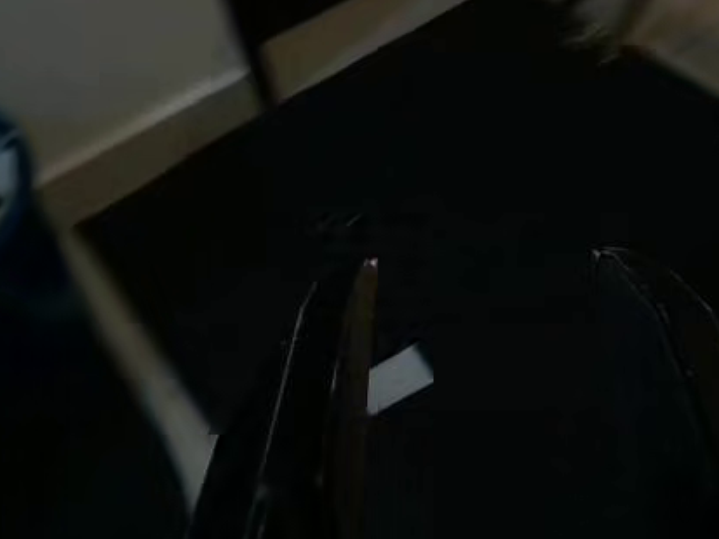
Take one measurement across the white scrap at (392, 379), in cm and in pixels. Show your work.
True span ~ 4.9 cm
Edge pixels: (383, 362), (403, 398)
Span in the image = sqrt((403 - 383)**2 + (398 - 362)**2) = 41 px
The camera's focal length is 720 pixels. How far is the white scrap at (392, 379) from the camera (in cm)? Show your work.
Depth = focal length * true span / span in the image = 720 * 4.9 / 41 = 86.0 cm
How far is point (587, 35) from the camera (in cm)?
120.6
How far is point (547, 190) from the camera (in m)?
0.989
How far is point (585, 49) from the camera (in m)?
1.183
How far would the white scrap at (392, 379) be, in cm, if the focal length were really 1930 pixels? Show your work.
Depth = focal length * true span / span in the image = 1930 * 4.9 / 41 = 230.7 cm
